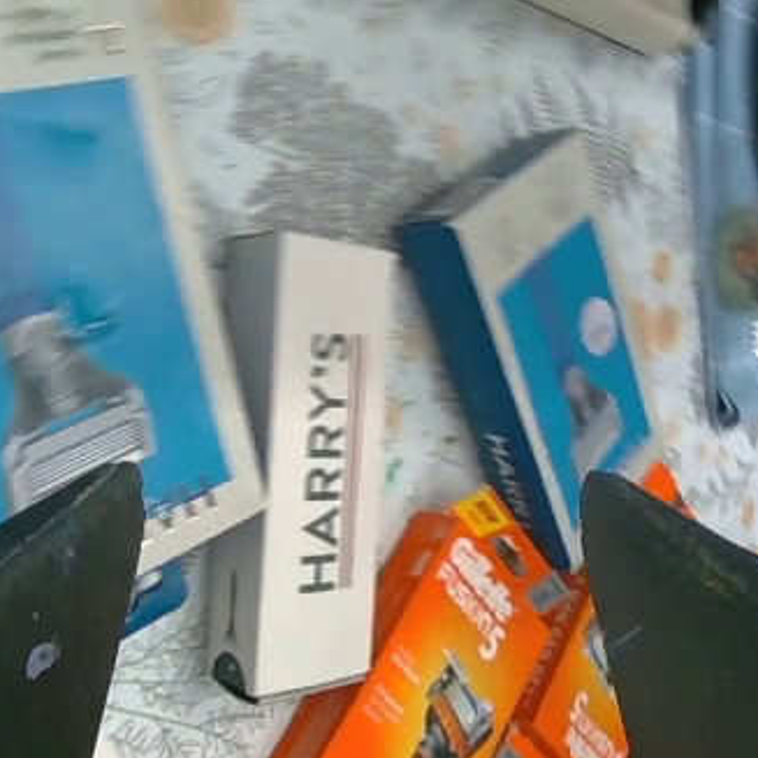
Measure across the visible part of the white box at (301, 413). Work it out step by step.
Real size: about 16.4 cm
Edge pixels: (285, 694), (312, 238)
Size in pixels = sqrt((312 - 285)^2 + (694 - 238)^2) = 457 px
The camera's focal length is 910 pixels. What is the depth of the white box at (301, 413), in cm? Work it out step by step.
Depth = focal length * real size / size in pixels = 910 * 16.4 / 457 = 32.7 cm
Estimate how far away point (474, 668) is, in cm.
41.6
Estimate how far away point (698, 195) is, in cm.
59.7
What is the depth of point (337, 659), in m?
0.340
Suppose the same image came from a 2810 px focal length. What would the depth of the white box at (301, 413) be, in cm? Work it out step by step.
Depth = focal length * real size / size in pixels = 2810 * 16.4 / 457 = 100.8 cm
